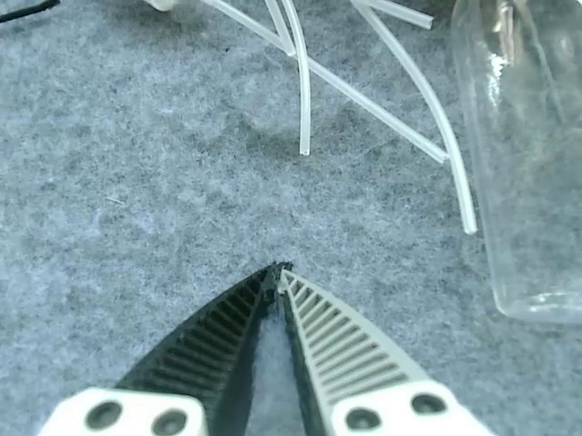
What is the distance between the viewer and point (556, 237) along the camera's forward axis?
0.121m

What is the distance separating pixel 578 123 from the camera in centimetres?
12.2

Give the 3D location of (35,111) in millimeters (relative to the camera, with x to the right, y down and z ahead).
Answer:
(-91, -38, 146)

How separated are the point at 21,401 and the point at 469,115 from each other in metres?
0.177

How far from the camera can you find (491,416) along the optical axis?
0.121 metres

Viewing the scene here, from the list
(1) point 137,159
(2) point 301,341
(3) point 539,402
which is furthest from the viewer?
(1) point 137,159

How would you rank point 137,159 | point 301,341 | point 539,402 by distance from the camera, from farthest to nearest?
1. point 137,159
2. point 539,402
3. point 301,341

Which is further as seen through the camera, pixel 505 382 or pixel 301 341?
pixel 505 382

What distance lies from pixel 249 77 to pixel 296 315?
7.9cm

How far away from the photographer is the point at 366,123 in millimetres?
130

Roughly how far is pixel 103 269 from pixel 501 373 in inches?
5.13

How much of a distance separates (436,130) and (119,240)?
0.359 ft

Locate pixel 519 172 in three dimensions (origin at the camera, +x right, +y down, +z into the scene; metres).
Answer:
(0.069, -0.014, 0.124)

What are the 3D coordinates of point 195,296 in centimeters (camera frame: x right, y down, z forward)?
(-3.1, 2.6, 13.5)

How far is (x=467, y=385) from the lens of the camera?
0.402 ft

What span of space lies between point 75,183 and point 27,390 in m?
0.074

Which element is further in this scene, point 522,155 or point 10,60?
point 10,60

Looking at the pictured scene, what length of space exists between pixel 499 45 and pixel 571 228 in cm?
5.9

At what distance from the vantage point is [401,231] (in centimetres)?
12.7

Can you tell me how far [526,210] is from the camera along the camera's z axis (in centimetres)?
12.3

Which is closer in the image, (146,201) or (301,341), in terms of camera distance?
(301,341)

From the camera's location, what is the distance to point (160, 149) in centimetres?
13.9

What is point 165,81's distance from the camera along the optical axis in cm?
14.0
